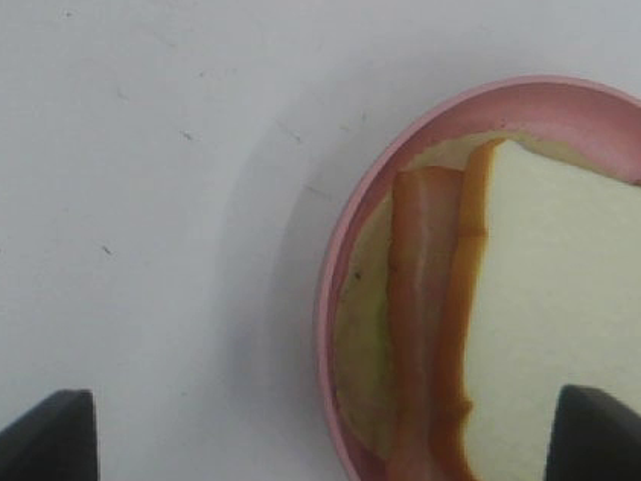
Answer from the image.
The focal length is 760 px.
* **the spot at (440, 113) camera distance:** 293 mm
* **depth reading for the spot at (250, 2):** 313 mm
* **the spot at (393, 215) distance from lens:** 301 mm
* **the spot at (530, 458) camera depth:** 276 mm
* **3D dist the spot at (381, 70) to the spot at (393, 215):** 68 mm
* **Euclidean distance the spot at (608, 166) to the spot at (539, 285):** 85 mm
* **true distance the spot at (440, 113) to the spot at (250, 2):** 92 mm
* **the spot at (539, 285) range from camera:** 280 mm
